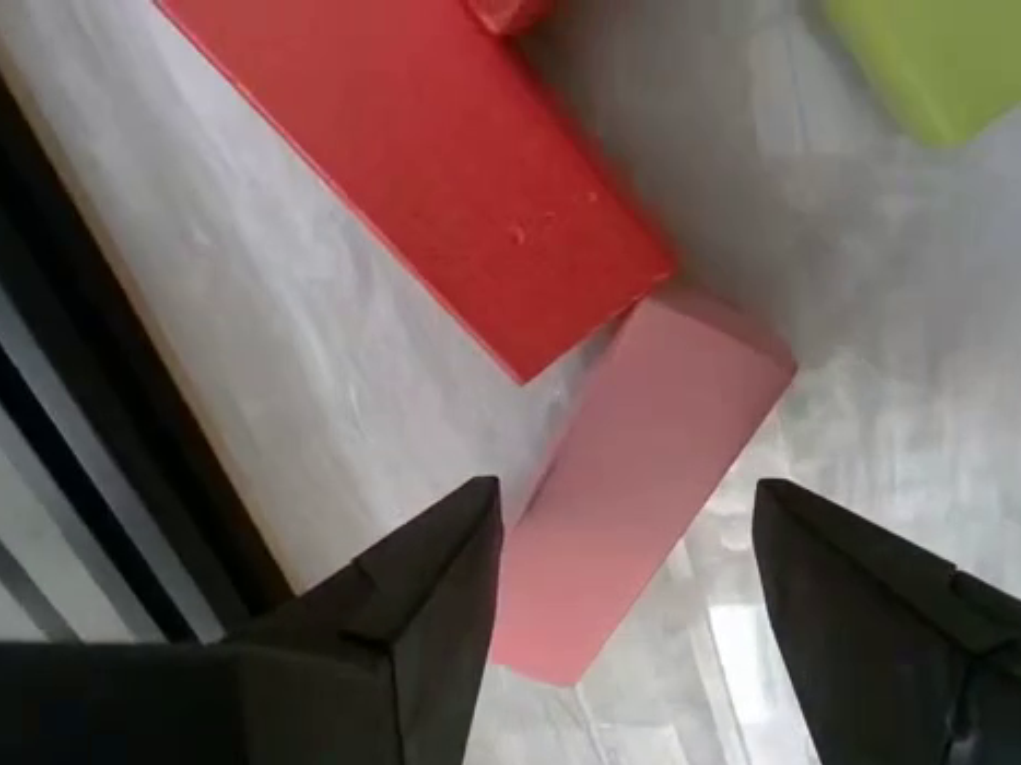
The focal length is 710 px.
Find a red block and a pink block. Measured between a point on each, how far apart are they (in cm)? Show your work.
Red block: pixel (429, 151), depth ≈ 8.9 cm
Pink block: pixel (639, 473), depth ≈ 10.8 cm
Gap in the image plane ≈ 5.1 cm
Depth gap = 10.8 − 8.9 = 1.9 cm
Total distance = √(gap in the image plane² + depth gap²) = √(5.1² + 1.9²) = 5.4 cm
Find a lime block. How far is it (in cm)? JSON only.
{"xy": [963, 53], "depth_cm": 7.9}
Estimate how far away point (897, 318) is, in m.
0.11
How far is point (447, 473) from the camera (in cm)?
13.0
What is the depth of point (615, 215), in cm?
9.1
